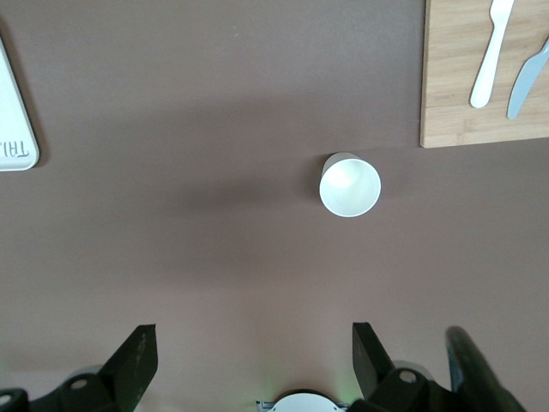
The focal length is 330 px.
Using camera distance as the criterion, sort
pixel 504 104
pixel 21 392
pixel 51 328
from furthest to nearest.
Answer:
pixel 51 328 → pixel 504 104 → pixel 21 392

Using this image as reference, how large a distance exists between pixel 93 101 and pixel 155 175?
0.437 ft

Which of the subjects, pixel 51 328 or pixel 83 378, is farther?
pixel 51 328

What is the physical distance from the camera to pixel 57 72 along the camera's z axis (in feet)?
1.509

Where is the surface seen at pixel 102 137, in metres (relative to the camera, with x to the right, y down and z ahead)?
(-0.259, -0.104, 0.491)

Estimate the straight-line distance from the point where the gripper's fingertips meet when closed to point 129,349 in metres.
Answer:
0.060

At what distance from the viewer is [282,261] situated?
1.816 ft

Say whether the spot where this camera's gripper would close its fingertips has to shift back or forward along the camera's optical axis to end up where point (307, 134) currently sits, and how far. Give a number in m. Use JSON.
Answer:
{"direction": "forward", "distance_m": 0.308}

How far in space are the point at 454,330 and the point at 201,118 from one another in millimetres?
421

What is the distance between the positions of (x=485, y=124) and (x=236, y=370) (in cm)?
60.3

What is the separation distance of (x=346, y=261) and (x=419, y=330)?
0.196 meters

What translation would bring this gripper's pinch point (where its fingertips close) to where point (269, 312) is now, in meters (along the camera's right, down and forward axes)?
(-0.001, 0.128, 0.431)

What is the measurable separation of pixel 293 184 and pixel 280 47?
0.189 meters

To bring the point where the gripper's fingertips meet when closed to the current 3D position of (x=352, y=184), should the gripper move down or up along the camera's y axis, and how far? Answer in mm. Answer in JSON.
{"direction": "up", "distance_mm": 94}

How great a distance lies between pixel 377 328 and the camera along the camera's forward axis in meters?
0.594

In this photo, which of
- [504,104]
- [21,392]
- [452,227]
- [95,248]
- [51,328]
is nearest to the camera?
[21,392]

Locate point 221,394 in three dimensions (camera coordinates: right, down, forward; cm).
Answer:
(-11.3, 38.9, 68.5)

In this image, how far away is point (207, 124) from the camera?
475 millimetres

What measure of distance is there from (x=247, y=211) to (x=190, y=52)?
0.238 meters

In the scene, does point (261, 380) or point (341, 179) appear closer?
point (341, 179)

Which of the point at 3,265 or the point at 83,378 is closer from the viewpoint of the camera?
the point at 83,378

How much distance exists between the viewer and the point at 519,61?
0.405 metres

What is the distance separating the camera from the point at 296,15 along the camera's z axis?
0.415m

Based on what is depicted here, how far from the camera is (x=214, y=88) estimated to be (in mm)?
455

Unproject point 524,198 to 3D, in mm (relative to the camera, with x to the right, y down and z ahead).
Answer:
(367, -13, 486)

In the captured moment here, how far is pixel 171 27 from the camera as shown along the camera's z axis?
1.408 ft

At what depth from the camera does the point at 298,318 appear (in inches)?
23.48
